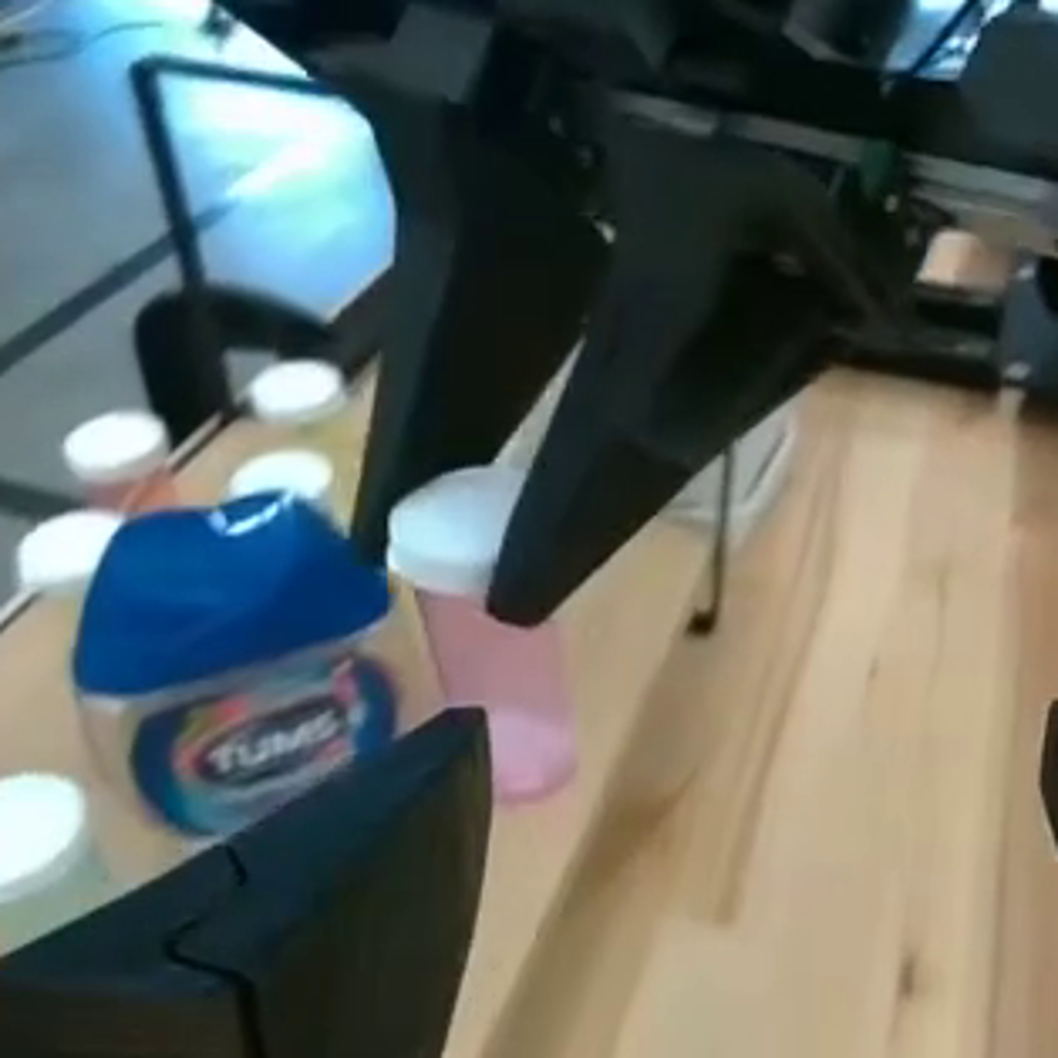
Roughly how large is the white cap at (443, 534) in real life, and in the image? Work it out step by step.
True size ≈ 2.2 cm
Edges: (424, 590), (467, 470)
Apparent size = √((467 − 424)² + (590 − 470)²) = 127 px
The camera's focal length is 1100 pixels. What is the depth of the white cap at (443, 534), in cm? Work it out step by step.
Distance from the camera = focal length × true size / apparent size = 1100 × 2.2 / 127 = 19.1 cm
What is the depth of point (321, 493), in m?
0.30
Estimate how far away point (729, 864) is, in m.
0.34
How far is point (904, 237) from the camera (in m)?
0.15
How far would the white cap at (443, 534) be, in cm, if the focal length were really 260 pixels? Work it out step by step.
Distance from the camera = focal length × true size / apparent size = 260 × 2.2 / 127 = 4.5 cm
